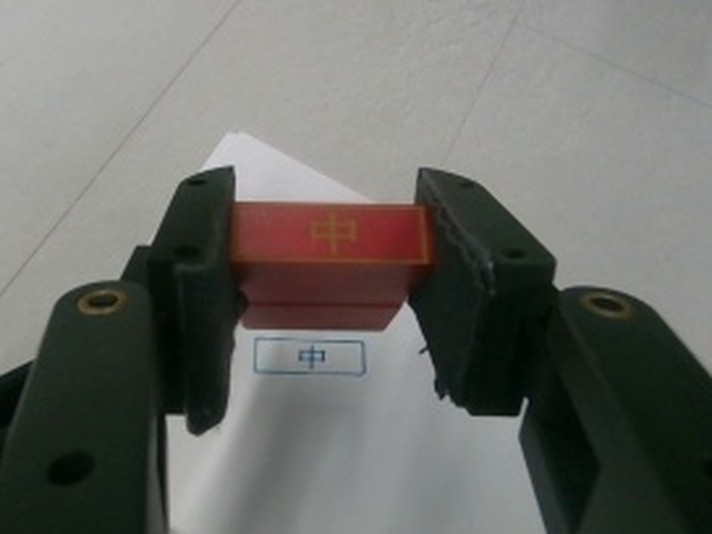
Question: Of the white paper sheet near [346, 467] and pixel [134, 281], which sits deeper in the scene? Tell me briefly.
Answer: Probably the white paper sheet near [346, 467].

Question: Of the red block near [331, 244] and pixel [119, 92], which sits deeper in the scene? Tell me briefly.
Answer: Probably pixel [119, 92].

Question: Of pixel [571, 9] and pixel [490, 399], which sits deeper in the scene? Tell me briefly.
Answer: Probably pixel [571, 9].

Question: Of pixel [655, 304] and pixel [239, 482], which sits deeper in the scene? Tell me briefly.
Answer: Probably pixel [655, 304].

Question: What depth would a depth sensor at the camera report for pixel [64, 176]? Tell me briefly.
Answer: 16.4 cm.

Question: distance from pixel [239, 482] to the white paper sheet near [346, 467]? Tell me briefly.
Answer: Looks like 2.7 cm.

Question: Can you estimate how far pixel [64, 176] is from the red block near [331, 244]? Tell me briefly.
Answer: Around 11.2 cm, point to point.

